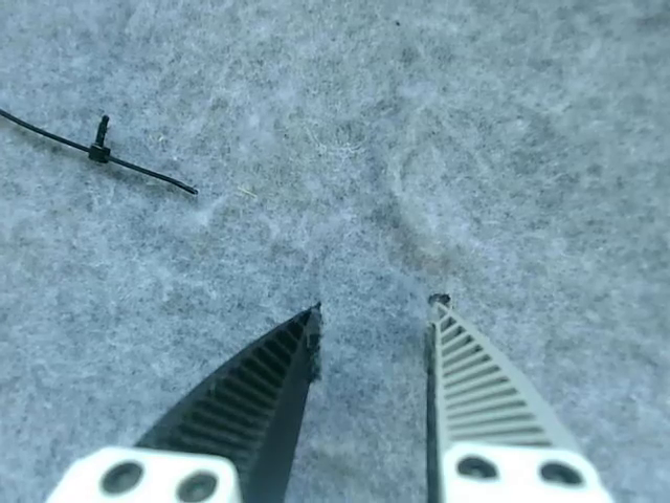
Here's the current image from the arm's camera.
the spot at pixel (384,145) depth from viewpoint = 16 cm
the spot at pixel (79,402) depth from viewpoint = 16 cm
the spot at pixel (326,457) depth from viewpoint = 15 cm
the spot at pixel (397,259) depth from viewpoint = 15 cm
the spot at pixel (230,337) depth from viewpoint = 16 cm
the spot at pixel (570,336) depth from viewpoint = 14 cm
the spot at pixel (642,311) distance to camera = 14 cm
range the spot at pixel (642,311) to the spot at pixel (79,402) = 18 cm
